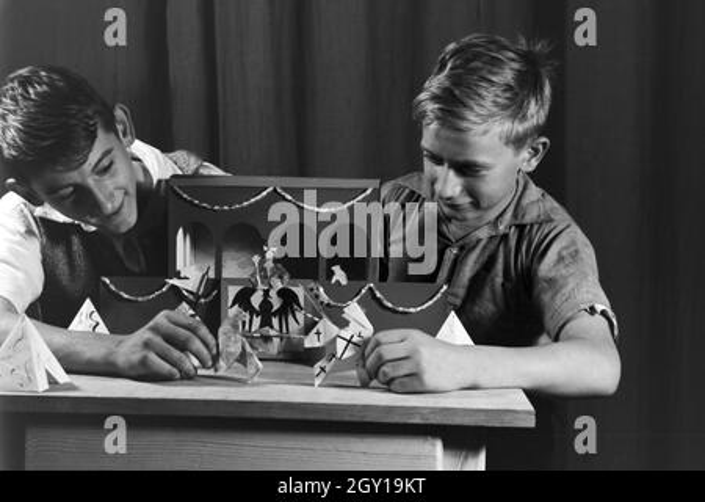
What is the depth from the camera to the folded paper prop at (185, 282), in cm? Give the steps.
Edges: (166, 279), (208, 279)
Actual size parallel to the image plane ~ 5.6 cm
Size in pixels = 208 - 166 = 42 px
Focal length ~ 1000 px
Depth = focal length * actual size / size in pixels = 1000 * 5.6 / 42 = 133.3 cm
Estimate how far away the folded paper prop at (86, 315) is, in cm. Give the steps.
Edges: (67, 328), (107, 328)
Actual size parallel to the image plane ~ 5.3 cm
Size in pixels = 107 - 67 = 40 px
Depth = focal length * actual size / size in pixels = 1000 * 5.3 / 40 = 132.5 cm
